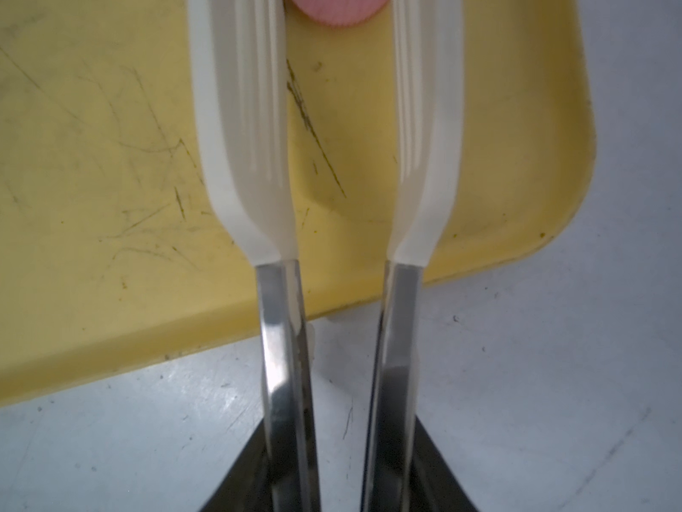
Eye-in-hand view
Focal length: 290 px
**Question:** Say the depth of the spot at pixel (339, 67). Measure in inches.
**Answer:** 4.0 inches

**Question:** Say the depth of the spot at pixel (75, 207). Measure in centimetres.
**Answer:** 10.3 centimetres

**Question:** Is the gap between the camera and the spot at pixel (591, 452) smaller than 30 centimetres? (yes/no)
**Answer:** yes

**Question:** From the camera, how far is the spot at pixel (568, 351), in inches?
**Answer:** 4.7 inches

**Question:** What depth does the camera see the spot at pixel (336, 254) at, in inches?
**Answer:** 4.3 inches

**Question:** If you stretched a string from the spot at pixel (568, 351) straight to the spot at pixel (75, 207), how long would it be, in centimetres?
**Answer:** 19.8 centimetres

